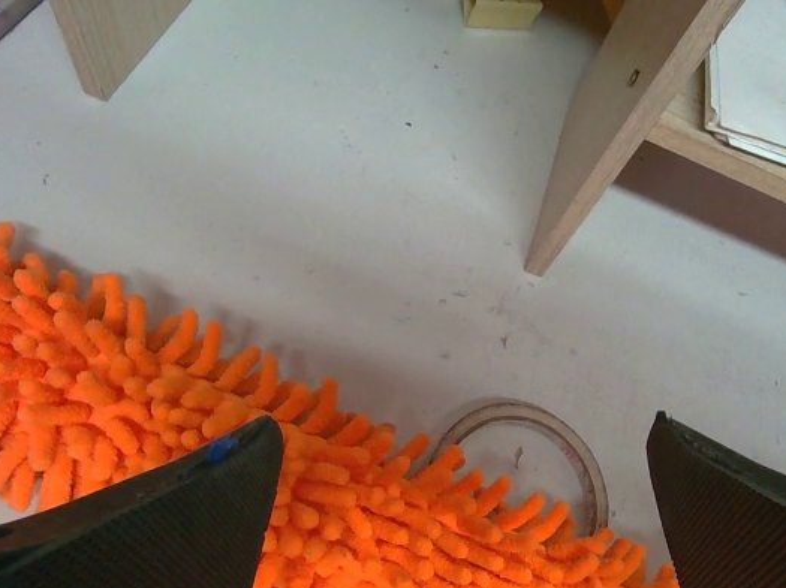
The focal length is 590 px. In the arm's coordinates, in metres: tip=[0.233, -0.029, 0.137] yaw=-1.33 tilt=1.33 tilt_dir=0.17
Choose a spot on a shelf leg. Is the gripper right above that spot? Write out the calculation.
Shelf leg: pixel (657, 44)
Going straight down, the gripper lands at: (401, 499)
Error right in the picture ≈ 0.077 m
Error up in the picture ≈ 0.163 m
Picture right, in the arm's axes = (cos(yaw), sin(yaw)) = (cos(-1.33), sin(-1.33)) = (0.238, -0.971)
Picture up, in the arm's axes = (-sin(yaw), cos(yaw)) = (0.971, 0.238)
Move = error right × picture right + error up × picture up = 0.077 × (0.238, -0.971) + 0.163 × (0.971, 0.238) = (0.177, -0.036) m
Target = tip + move = (0.233, -0.029) + (0.177, -0.036) = (0.410, -0.065) m
Length of the move = √(0.177² + (-0.036)²) = 0.181 m
Lined up (within 0.02 m)? 0.181 ≥ 0.02, so no
